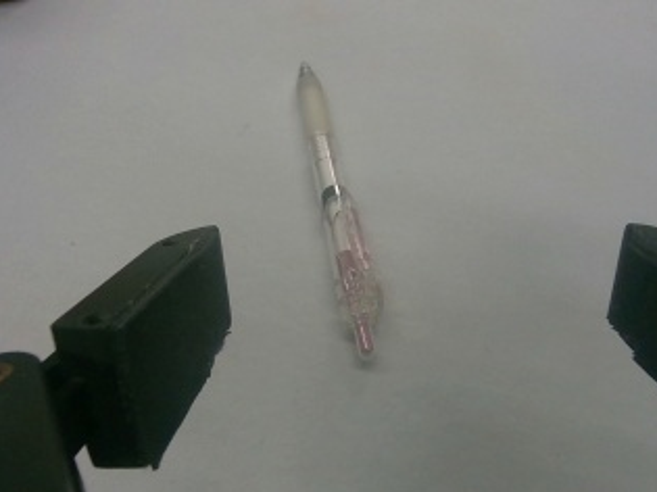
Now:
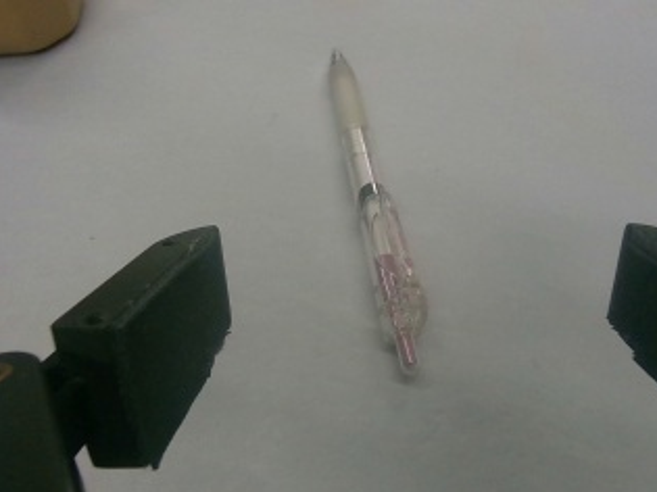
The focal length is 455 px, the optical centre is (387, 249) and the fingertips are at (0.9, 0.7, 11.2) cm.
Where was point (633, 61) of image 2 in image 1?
[591, 65]
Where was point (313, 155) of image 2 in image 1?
[282, 160]
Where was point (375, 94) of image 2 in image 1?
[340, 102]
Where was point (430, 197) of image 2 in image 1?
[390, 197]
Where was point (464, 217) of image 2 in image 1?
[422, 215]
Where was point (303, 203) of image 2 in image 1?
[270, 205]
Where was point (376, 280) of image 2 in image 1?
[336, 274]
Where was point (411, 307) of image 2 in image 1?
[368, 298]
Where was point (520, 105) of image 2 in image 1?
[481, 109]
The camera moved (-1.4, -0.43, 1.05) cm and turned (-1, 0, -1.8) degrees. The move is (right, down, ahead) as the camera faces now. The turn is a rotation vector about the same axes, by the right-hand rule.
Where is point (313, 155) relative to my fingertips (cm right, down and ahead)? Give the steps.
Same point in image 1: (282, 160)
Lens distortion: small
With the camera's turn undone = (282, 160) rotated by (1, 0, 1.8) degrees = (285, 148)
Shift in x = 285 − 313 = -28 px
Pixels from centre = 285 − 387 = -102 px
Depth = (focal length × move right − pixels from centre × move ahead) ÷ shift = (455 × (-1.4) − (-102) × 1.05) ÷ (-28) = (-637 − (-107.1)) ÷ (-28) = -529.9 ÷ (-28) = 18.9 cm
Right of the camera = (x − centre x) × depth ÷ focal length = (313 − 387) × 18.9 ÷ 455 = -3.1 cm
Down from the camera = (y − centre y) × depth ÷ focal length = (155 − 249) × 18.9 ÷ 455 = -3.9 cm
Offset = (right, down, depth) − fingertips = (-3.1, -3.9, 18.9) − (0.9, 0.7, 11.2) = (-4.0, -4.6, 7.7) cm
Between the fingers? no
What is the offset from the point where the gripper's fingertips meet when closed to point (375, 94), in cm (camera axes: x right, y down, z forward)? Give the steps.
Same point in image 1: (340, 102)
Lens distortion: small
With the camera's turn undone = (340, 102) rotated by (1, 0, 1.8) degrees = (345, 92)
Shift in x = 345 − 375 = -30 px
Pixels from centre = 345 − 387 = -42 px
Depth = (focal length × move right − pixels from centre × move ahead) ÷ shift = (455 × (-1.4) − (-42) × 1.05) ÷ (-30) = (-637 − (-44.1)) ÷ (-30) = -592.9 ÷ (-30) = 19.8 cm
Right of the camera = (x − centre x) × depth ÷ focal length = (375 − 387) × 19.8 ÷ 455 = -0.5 cm
Down from the camera = (y − centre y) × depth ÷ focal length = (94 − 249) × 19.8 ÷ 455 = -6.7 cm
Offset = (right, down, depth) − fingertips = (-0.5, -6.7, 19.8) − (0.9, 0.7, 11.2) = (-1.4, -7.4, 8.6) cm
Between the fingers? no
